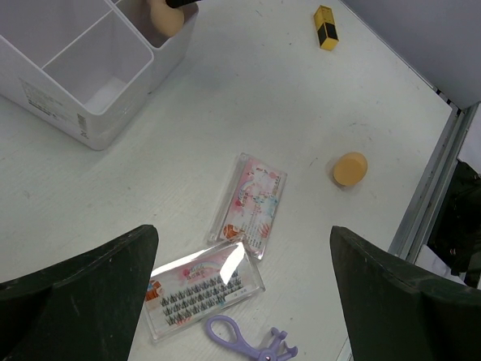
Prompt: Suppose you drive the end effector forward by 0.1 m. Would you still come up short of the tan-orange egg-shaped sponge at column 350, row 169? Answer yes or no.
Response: Yes.

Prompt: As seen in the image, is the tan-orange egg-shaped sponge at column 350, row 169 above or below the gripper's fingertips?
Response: The tan-orange egg-shaped sponge at column 350, row 169 appears above the gripper's fingertips in the image.

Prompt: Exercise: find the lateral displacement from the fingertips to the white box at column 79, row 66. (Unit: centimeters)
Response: Should be 15.5 cm left.

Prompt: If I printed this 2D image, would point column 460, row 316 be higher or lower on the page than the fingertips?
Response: Point column 460, row 316 is lower in the 2D image.

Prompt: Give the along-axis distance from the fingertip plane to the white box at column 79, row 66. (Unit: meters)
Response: Looks like 0.193 m.

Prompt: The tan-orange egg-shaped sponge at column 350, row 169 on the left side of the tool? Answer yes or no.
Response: No.

